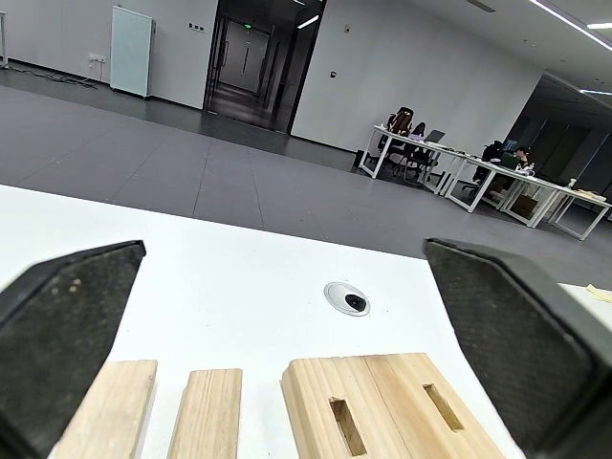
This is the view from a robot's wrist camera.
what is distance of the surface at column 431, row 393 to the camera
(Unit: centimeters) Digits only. 24.9
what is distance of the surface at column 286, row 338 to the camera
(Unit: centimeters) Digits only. 28.3
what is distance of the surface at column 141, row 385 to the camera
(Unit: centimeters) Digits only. 19.2
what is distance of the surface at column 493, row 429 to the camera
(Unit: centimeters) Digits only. 25.5
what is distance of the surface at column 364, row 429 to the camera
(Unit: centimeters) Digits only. 19.6
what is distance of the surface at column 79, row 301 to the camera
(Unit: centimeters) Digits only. 6.5
